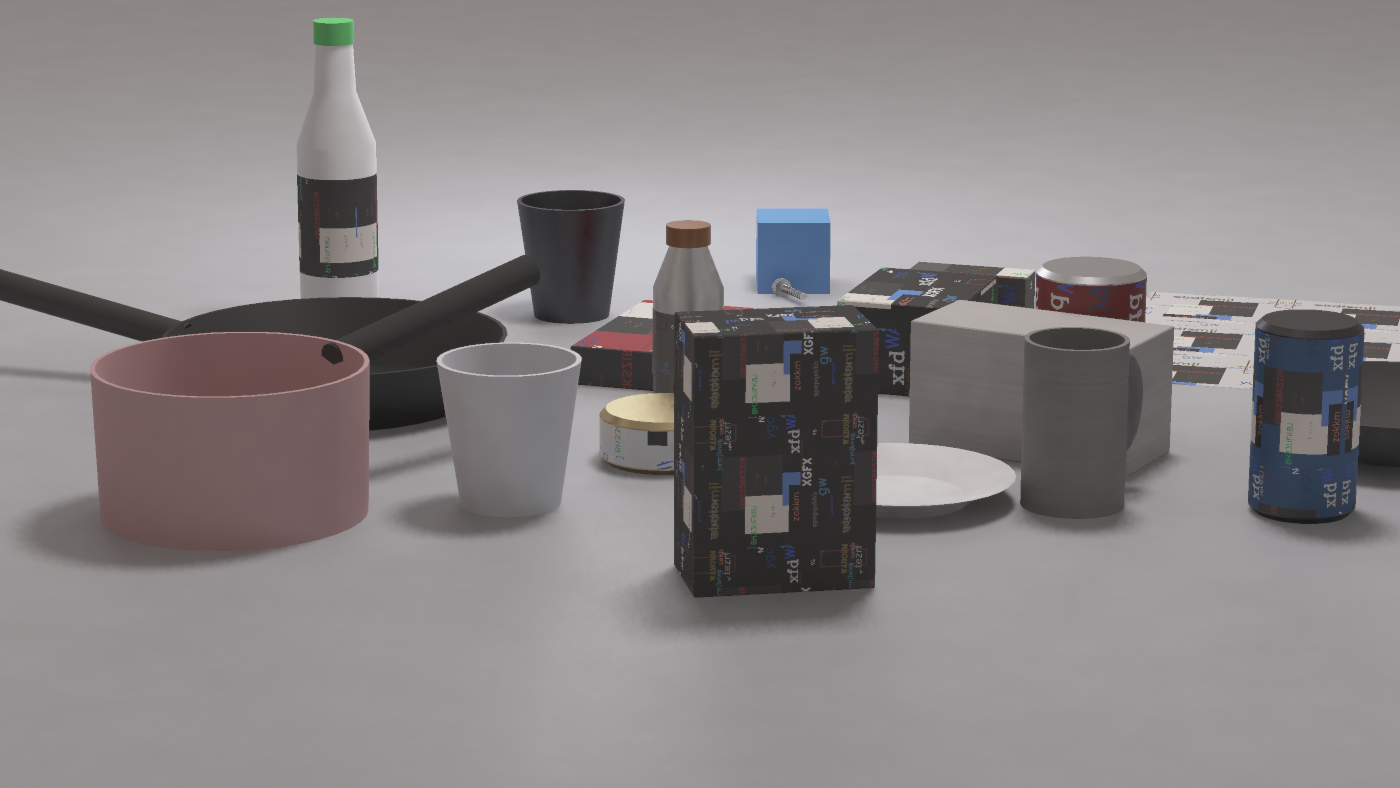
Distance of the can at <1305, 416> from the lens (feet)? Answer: 6.9ft
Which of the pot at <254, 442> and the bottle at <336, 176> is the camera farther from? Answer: The bottle
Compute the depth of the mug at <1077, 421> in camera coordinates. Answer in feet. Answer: 7.0ft
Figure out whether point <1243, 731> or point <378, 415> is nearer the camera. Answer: Point <1243, 731>
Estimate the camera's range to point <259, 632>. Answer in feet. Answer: 6.3ft
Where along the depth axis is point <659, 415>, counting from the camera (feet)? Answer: 7.3ft
